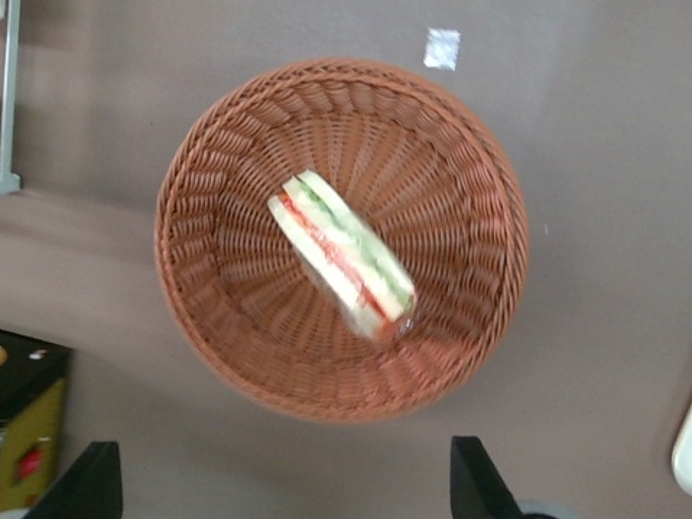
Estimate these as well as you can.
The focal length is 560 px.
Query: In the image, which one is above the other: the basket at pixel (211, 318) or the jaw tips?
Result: the basket at pixel (211, 318)
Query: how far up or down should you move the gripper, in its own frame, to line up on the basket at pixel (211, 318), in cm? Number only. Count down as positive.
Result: +6.7
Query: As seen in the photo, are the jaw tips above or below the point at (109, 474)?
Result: above
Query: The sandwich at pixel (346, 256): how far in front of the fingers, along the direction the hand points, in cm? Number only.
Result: 24.4
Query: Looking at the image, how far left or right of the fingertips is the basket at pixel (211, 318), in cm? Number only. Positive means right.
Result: -8.3
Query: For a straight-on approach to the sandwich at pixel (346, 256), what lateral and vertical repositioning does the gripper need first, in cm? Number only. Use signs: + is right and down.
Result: (+3.0, -0.1)
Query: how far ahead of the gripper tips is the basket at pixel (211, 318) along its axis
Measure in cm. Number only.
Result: 31.4
